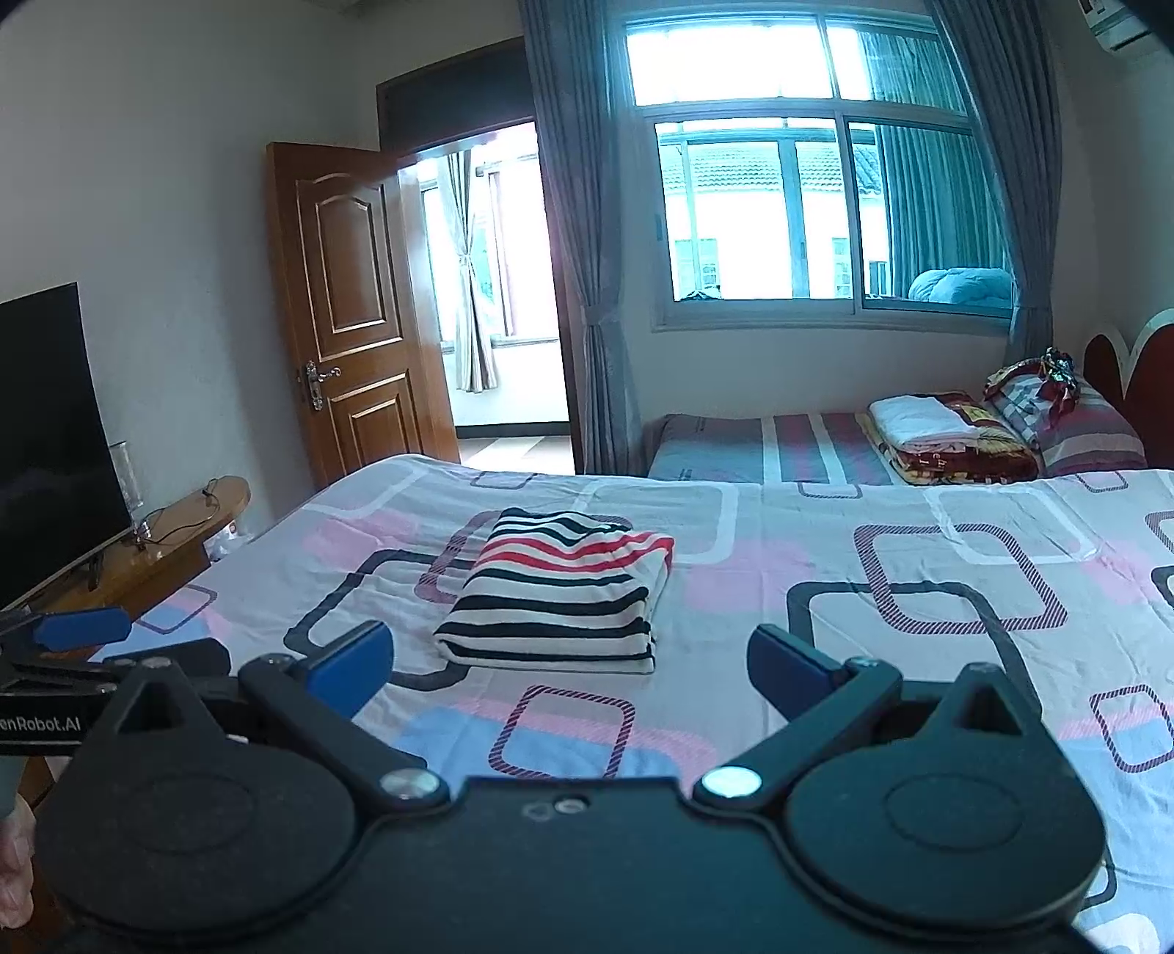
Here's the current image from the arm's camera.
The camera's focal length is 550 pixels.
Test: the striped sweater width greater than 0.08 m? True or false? True
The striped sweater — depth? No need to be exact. Roughly 0.56 m
